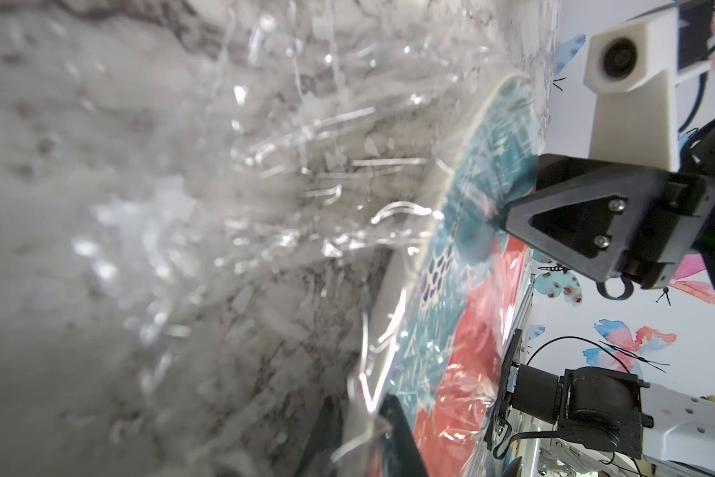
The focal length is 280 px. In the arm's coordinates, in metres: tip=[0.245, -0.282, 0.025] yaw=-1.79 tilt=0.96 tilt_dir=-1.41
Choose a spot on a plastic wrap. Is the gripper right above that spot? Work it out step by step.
Plastic wrap: at (346, 139)
Spot straight below the gripper: (332, 394)
Gap right in the image ≈ 0.006 m
Gap up in the image ≈ 0.085 m
Image right, in the arm's axes = (cos(yaw), sin(yaw)) = (cos(-1.79), sin(-1.79)) = (-0.217, -0.976)
Image up, in the arm's axes = (-sin(yaw), cos(yaw)) = (0.976, -0.217)
Move = gap right × image right + gap up × image up = 0.006 × (-0.217, -0.976) + 0.085 × (0.976, -0.217) = (0.082, -0.024) m
New position = tip + move = (0.245, -0.282) + (0.082, -0.024) = (0.327, -0.306) m
Length of the move = √(0.082² + (-0.024)²) = 0.085 m
Lined up (within 0.02 m)? 0.085 ≥ 0.02, so no
